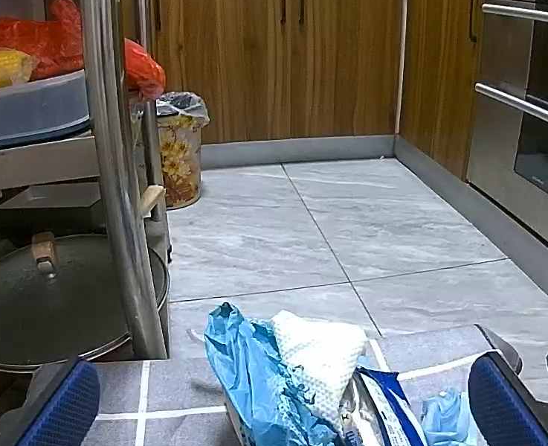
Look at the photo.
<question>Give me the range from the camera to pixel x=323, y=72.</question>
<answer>1.48 m.</answer>
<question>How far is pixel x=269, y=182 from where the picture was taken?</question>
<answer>1.48 m.</answer>
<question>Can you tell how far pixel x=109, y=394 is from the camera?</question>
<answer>0.41 m.</answer>
